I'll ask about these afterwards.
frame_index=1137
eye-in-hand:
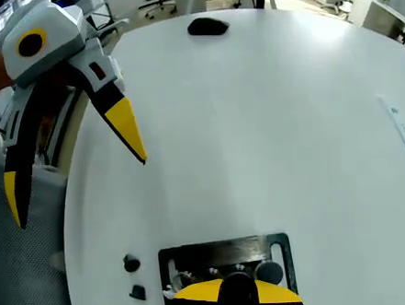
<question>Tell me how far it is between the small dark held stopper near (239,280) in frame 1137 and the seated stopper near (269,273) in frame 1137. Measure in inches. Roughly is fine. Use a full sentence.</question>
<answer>The seated stopper near (269,273) in frame 1137 lies at a distance from the small dark held stopper near (239,280) in frame 1137 of about 1 inch.</answer>
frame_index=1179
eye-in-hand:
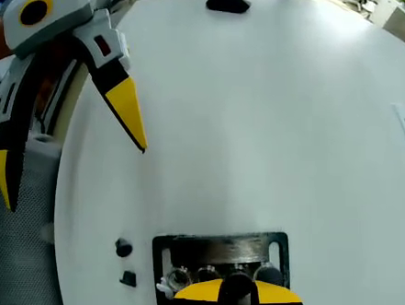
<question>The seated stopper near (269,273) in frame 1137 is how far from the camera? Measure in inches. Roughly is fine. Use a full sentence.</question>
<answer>From where the picture was taken, the seated stopper near (269,273) in frame 1137 is about 4 inches away.</answer>
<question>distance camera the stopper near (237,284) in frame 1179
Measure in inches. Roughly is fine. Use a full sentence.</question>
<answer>The stopper near (237,284) in frame 1179 sits 4 inches from the camera.</answer>
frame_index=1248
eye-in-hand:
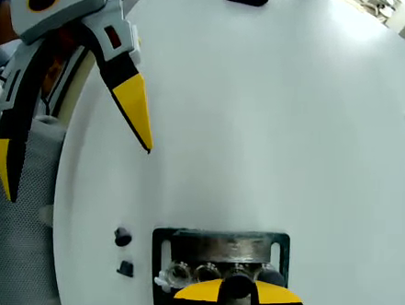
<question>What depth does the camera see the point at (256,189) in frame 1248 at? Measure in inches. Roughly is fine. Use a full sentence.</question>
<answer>The range from the camera to the point at (256,189) in frame 1248 is 8 inches.</answer>
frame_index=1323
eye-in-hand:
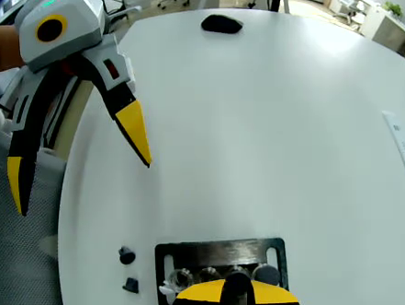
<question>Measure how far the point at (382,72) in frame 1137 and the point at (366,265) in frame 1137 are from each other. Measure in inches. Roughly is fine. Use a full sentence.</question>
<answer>The segment joining the point at (382,72) in frame 1137 and the point at (366,265) in frame 1137 has a length of 19 inches.</answer>
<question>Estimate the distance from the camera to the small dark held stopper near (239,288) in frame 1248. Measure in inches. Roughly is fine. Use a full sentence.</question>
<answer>The camera depth at the small dark held stopper near (239,288) in frame 1248 is 4 inches.</answer>
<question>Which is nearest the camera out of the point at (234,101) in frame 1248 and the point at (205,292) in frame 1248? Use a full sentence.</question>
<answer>Of the point at (234,101) in frame 1248 and the point at (205,292) in frame 1248, the lower depth value goes to the point at (205,292) in frame 1248.</answer>
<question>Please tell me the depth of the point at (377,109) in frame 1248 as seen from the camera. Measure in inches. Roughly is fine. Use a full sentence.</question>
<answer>The picture puts the point at (377,109) in frame 1248 at a depth of 9 inches.</answer>
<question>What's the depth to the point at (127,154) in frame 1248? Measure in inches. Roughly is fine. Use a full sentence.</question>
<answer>The camera sees the point at (127,154) in frame 1248 at a depth of 9 inches.</answer>
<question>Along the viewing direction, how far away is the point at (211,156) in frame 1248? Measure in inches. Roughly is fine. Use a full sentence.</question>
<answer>The camera depth at the point at (211,156) in frame 1248 is 8 inches.</answer>
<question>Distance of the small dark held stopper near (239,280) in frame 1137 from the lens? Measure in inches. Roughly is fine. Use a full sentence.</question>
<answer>The camera sees the small dark held stopper near (239,280) in frame 1137 at a depth of 4 inches.</answer>
